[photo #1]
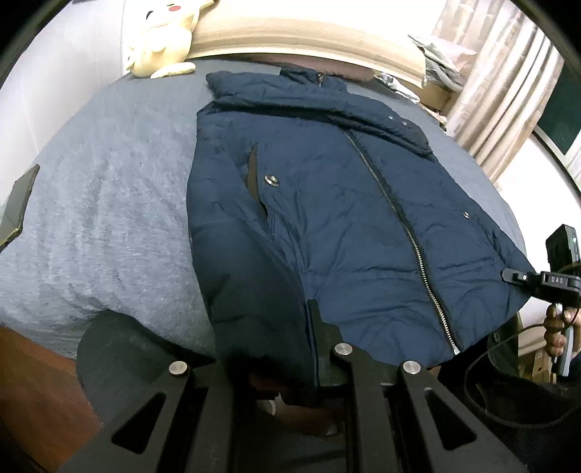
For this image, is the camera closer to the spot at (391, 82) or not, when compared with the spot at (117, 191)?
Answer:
Nope.
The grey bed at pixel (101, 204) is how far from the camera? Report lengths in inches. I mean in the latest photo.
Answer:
6.3 inches.
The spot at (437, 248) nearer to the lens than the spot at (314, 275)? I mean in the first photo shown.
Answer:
Nope.
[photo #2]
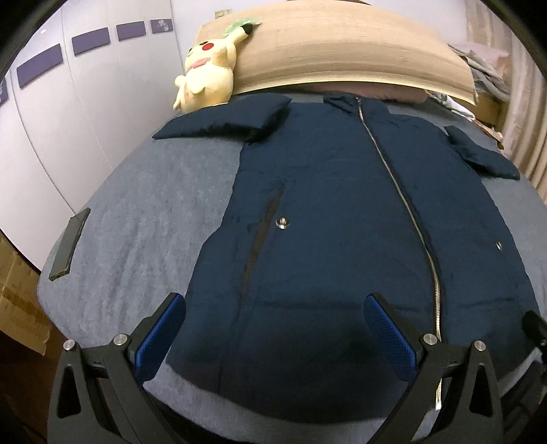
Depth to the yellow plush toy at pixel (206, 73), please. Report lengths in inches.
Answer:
17.9 inches.
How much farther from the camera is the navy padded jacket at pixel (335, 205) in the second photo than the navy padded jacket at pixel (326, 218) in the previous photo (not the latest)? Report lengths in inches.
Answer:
1.3 inches.
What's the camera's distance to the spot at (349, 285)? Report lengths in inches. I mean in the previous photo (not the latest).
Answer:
6.3 inches.
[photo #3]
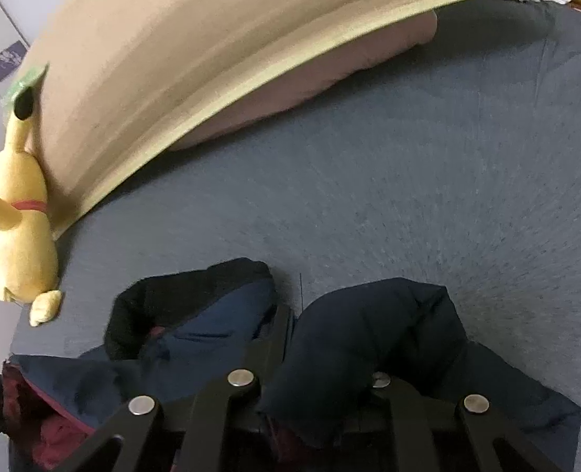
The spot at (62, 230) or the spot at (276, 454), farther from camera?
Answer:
The spot at (62, 230).
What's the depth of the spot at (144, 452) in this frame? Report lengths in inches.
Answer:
2.1 inches.
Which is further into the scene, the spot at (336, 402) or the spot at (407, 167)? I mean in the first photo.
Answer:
The spot at (407, 167).
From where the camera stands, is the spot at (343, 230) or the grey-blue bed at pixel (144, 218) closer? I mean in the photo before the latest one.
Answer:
The spot at (343, 230).
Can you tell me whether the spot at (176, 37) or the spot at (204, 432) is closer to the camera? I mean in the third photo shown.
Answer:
The spot at (204, 432).
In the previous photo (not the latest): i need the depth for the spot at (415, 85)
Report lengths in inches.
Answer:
19.6 inches.
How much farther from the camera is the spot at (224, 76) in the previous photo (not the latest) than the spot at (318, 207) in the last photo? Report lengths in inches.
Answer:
7.3 inches.
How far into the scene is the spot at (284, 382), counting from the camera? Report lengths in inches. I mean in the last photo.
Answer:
3.0 inches.
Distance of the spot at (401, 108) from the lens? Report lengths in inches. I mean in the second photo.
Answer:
21.4 inches.
